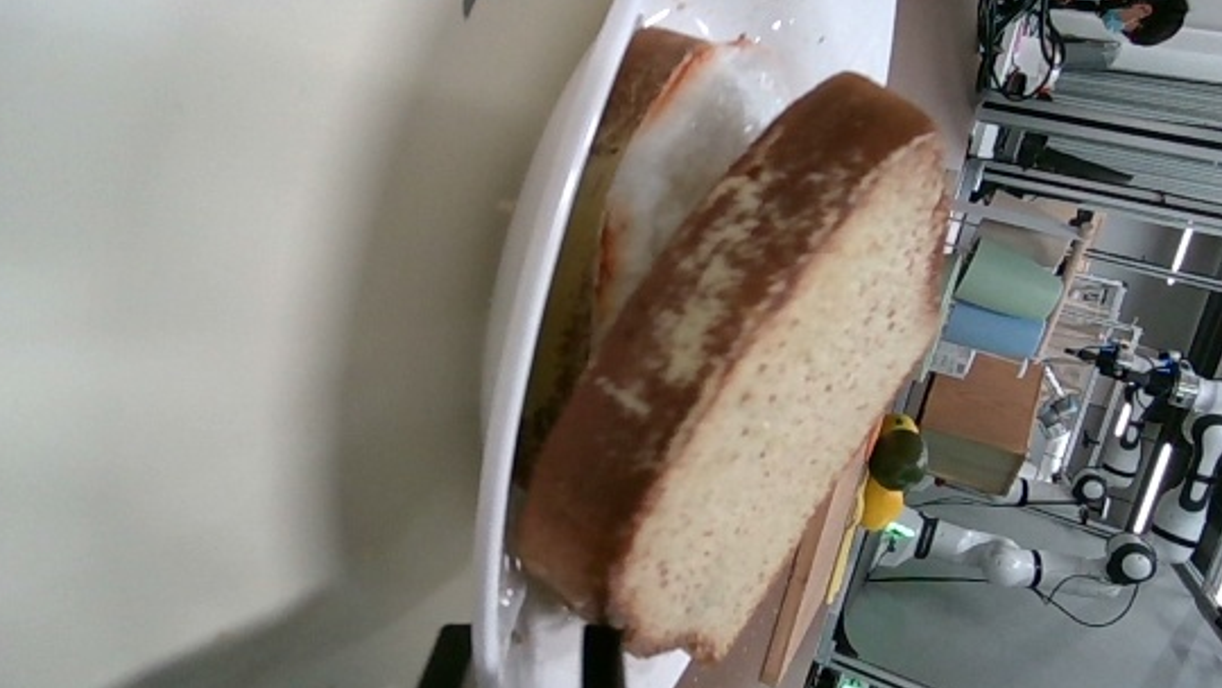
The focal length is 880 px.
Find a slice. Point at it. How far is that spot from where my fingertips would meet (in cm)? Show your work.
Where the fingertips would meet: at (531, 676), depth ≈ 16.4 cm
Slice: at (752, 363), depth ≈ 13.3 cm
Ahead = object depth - fingertip depth = 13.3 - 16.4 = -3.1 cm
Right of the fingertips ≈ 3.5 cm
Down from the fingertips ≈ -6.0 cm
Straight-line distance = √(ahead² + right² + down²) = √((-3.1)² + 3.5² + (-6.0)²) = 7.6 cm
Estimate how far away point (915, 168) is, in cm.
15.0
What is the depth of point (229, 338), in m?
0.113
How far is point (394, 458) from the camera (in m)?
0.156
